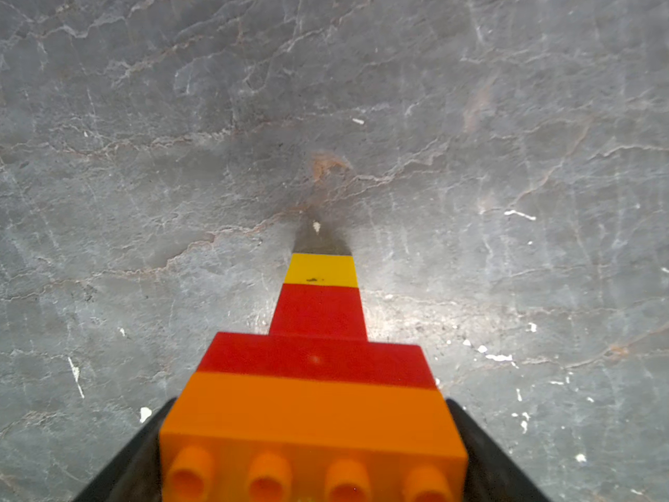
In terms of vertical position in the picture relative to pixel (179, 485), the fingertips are further up.
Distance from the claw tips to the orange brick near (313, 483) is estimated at 25 millimetres.
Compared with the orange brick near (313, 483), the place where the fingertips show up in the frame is higher.
